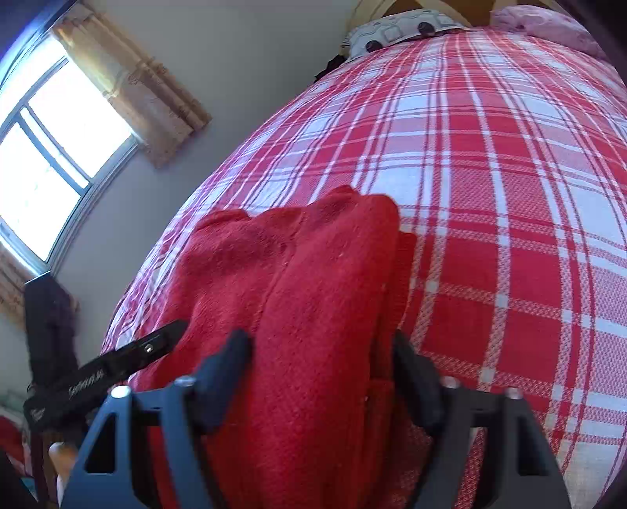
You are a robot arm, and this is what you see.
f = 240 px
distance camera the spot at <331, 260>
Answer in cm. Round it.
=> From where the picture was taken, the spot at <331, 260> is about 12 cm away.
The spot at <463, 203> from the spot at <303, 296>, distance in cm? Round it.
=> The spot at <463, 203> and the spot at <303, 296> are 12 cm apart.
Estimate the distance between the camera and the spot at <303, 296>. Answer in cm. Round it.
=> The estimated depth of the spot at <303, 296> from the camera is 11 cm.
